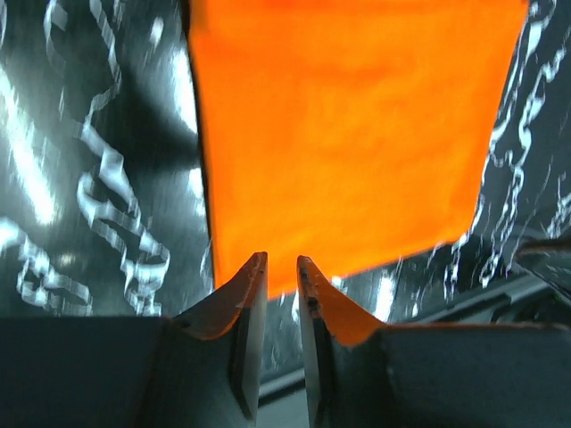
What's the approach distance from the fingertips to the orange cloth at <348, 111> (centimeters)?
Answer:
Around 10.2 cm to go.
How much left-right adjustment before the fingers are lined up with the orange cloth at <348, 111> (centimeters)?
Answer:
3.8 cm right to line up with the orange cloth at <348, 111>.
